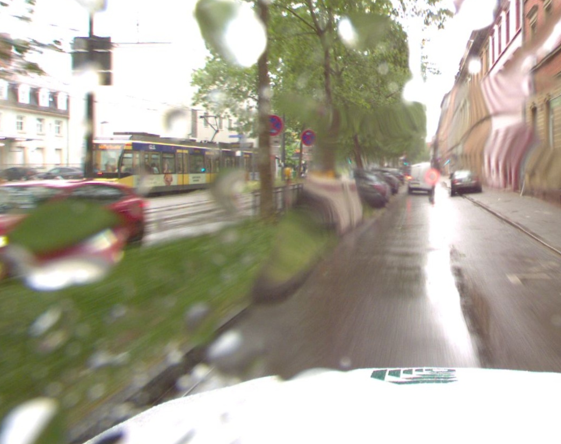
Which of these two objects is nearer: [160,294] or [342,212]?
[160,294]

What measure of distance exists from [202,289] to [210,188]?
31148mm

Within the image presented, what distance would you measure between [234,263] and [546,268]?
15.1 ft

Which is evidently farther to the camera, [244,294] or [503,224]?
[503,224]

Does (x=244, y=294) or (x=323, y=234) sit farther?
(x=323, y=234)

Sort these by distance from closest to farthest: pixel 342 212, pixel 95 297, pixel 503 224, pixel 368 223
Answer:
pixel 95 297, pixel 503 224, pixel 342 212, pixel 368 223

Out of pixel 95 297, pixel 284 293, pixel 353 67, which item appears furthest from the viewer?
pixel 353 67

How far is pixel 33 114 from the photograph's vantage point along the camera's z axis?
78.7 m

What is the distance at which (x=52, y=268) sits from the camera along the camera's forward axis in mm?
7101

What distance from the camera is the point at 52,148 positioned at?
272ft

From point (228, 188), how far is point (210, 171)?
15.9ft

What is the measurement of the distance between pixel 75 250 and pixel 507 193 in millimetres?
20955

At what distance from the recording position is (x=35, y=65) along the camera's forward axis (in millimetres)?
15296

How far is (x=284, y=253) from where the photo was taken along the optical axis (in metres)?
8.17

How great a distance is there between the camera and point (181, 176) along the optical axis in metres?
34.0

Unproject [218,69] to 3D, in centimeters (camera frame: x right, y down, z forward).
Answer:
(-407, -1077, 3843)

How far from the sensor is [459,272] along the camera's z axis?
7541 mm

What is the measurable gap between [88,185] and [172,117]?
144 ft

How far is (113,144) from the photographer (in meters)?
28.2

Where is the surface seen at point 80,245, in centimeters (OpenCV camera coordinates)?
(-286, 30, 892)

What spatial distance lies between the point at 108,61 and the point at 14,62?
6600mm

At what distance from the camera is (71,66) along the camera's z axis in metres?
54.2

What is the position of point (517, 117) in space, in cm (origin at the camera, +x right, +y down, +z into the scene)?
(1180, -506, 2381)
